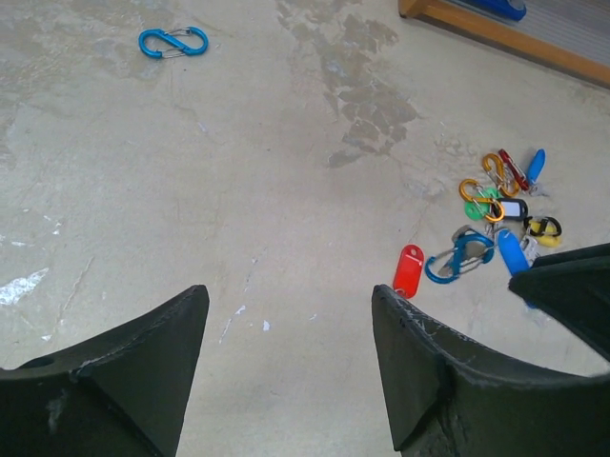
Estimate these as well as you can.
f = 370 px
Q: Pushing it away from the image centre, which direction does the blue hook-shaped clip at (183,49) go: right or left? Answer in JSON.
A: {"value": "left"}
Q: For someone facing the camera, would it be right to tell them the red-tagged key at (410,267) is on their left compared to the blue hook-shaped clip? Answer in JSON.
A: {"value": "yes"}
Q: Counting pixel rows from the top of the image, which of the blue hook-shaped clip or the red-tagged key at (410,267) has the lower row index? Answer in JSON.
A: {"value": "the blue hook-shaped clip"}
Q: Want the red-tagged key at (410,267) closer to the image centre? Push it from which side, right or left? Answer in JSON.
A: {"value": "right"}
